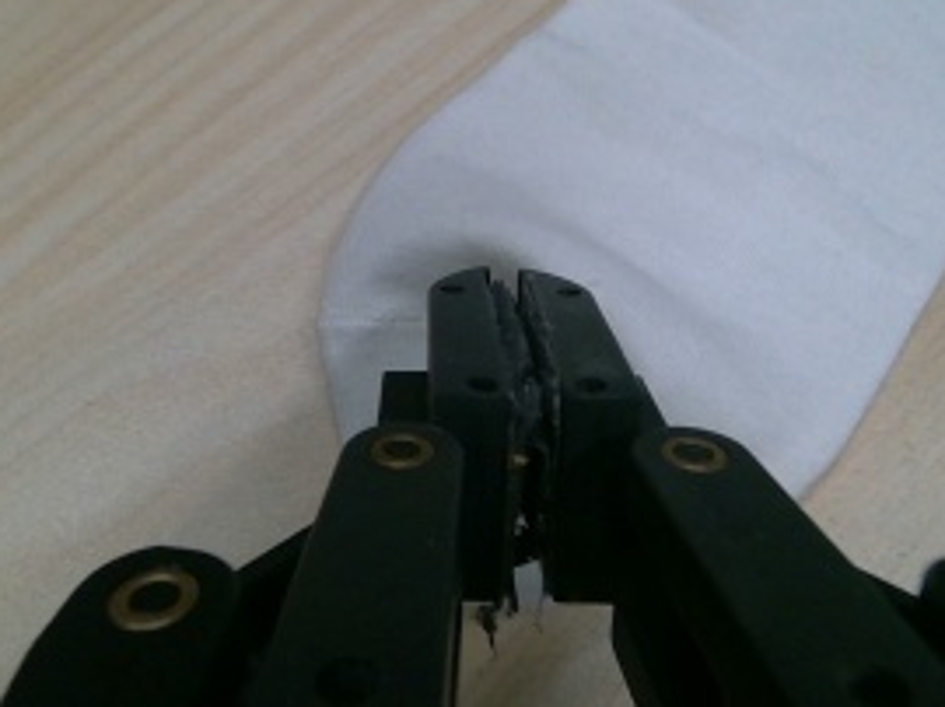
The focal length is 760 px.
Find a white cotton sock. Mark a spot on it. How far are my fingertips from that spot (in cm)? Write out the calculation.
Where the fingertips would meet: at (506, 348), depth ≈ 11.4 cm
White cotton sock: at (733, 148), depth ≈ 13.5 cm
Ahead = object depth − fingertip depth = 13.5 − 11.4 = 2.1 cm
Right of the fingertips ≈ 4.2 cm
Down from the fingertips ≈ -3.4 cm
Straight-line distance = √(ahead² + right² + down²) = √(2.1² + 4.2² + (-3.4)²) = 5.8 cm
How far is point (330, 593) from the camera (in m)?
0.053
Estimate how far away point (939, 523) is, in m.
0.111
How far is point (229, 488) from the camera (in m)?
0.110
